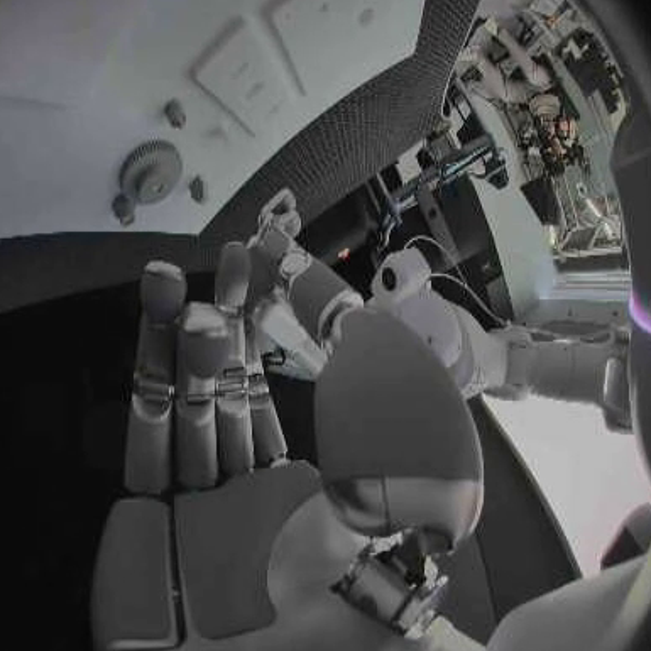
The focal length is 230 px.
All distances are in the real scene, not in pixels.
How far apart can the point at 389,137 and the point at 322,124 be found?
22.7 cm

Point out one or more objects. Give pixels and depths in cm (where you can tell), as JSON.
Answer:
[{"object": "board", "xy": [43, 98]}, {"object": "small gear", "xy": [146, 173], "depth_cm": 13.7}]

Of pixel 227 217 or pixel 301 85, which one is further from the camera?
pixel 227 217

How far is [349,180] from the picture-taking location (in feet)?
1.744

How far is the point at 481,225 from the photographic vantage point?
3.056 feet

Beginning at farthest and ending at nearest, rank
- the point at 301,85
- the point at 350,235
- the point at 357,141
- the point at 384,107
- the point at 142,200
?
the point at 350,235
the point at 357,141
the point at 384,107
the point at 301,85
the point at 142,200

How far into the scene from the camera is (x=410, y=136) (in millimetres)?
463

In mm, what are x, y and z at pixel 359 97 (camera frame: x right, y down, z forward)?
(55, -247, 253)

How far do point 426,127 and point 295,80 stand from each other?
0.444 m

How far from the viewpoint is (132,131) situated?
0.354 feet

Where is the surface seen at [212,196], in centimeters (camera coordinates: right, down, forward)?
(-14.7, -14.1, 26.2)

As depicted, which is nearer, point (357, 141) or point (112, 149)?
point (112, 149)

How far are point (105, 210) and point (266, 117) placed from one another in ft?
0.590

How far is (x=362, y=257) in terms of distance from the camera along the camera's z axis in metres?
2.466

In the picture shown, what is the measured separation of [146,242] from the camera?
0.235 metres

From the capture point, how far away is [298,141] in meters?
0.278

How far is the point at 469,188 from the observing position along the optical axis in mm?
964

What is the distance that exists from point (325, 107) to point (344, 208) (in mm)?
1115
